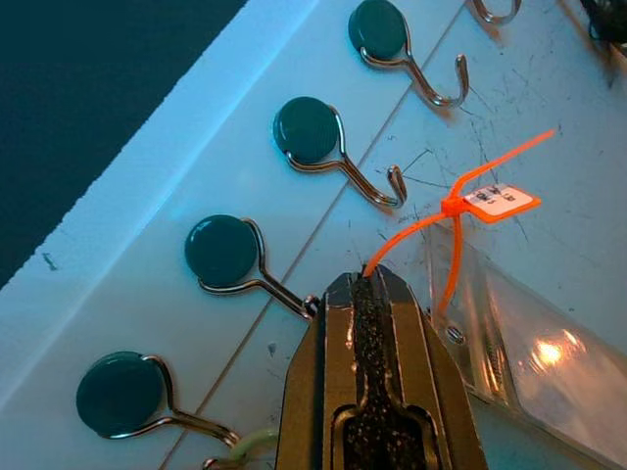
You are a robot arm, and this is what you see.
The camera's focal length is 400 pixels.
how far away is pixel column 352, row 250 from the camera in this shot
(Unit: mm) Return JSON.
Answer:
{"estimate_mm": 123}
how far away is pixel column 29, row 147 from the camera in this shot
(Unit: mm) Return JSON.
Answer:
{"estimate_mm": 101}
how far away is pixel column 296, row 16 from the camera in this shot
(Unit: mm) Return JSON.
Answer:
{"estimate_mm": 124}
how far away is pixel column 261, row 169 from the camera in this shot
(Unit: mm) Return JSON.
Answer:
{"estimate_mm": 116}
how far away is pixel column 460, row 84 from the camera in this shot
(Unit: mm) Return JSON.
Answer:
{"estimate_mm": 140}
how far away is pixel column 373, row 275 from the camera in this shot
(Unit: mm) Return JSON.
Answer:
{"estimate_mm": 97}
